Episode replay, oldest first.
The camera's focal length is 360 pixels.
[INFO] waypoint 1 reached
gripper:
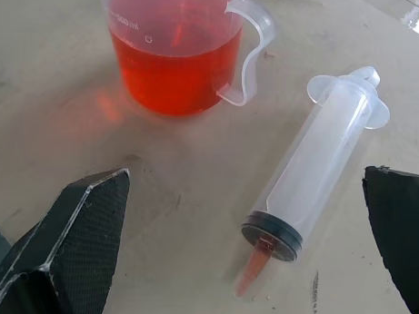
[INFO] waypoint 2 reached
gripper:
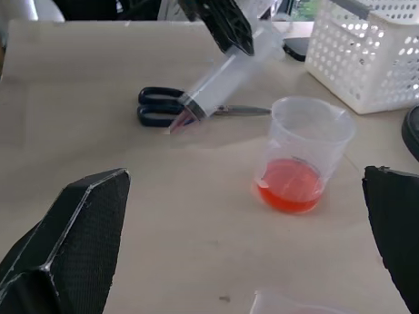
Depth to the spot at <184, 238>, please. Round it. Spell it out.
Twelve inches

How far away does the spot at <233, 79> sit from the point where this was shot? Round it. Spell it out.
Sixteen inches

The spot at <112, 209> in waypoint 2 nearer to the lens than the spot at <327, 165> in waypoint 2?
Yes

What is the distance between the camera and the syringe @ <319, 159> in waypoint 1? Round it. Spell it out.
Eight inches

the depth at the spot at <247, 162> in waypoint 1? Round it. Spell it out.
Nine inches

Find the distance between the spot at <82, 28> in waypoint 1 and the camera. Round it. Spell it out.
Eleven inches

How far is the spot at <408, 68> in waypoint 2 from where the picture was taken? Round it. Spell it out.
Eighteen inches

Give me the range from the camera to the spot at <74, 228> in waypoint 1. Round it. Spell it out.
Three inches

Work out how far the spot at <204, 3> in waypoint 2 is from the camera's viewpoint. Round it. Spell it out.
Fourteen inches

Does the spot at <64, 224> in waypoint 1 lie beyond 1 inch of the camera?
Yes

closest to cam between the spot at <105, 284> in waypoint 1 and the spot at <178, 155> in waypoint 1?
The spot at <105, 284> in waypoint 1

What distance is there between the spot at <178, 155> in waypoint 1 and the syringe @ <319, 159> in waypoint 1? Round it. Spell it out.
Three inches

